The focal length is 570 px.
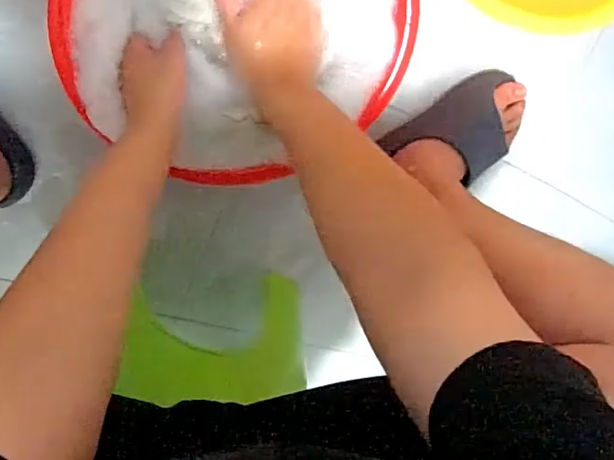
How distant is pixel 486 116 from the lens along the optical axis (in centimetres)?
72.6

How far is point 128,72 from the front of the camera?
505 millimetres

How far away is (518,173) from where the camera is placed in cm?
81.7

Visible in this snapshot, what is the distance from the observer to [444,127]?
72.7cm

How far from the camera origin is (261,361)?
68.8 centimetres

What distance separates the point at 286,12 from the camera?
20.98 inches

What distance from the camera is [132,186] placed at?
1.388ft
